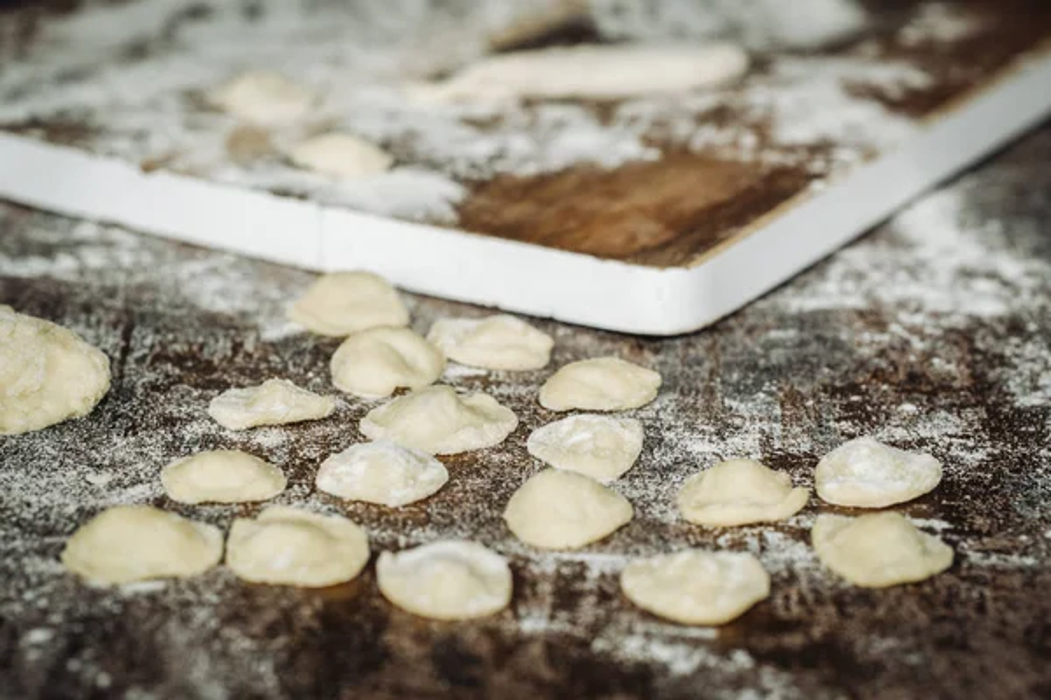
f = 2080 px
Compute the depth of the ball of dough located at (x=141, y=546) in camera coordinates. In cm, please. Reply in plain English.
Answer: Looking through the camera, the ball of dough located at (x=141, y=546) is about 32.8 centimetres away.
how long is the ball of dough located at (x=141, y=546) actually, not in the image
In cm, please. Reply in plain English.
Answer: End to end, the ball of dough located at (x=141, y=546) spans about 2.5 centimetres.
